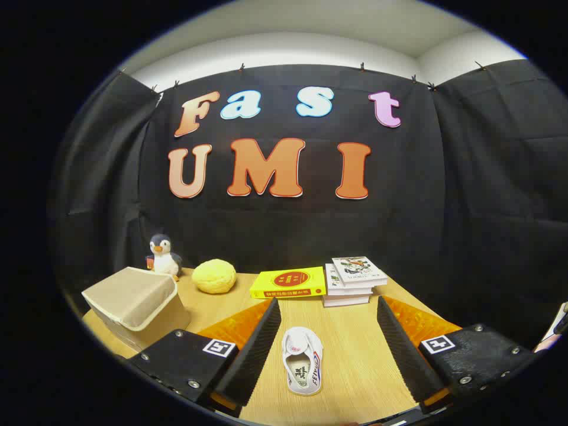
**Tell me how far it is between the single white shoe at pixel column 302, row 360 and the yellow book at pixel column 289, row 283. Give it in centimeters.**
Just about 36.7 cm.

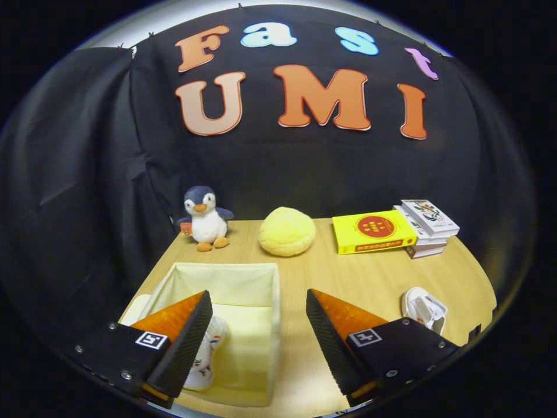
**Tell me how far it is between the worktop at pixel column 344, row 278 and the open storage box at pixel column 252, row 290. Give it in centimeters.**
Just about 26.9 cm.

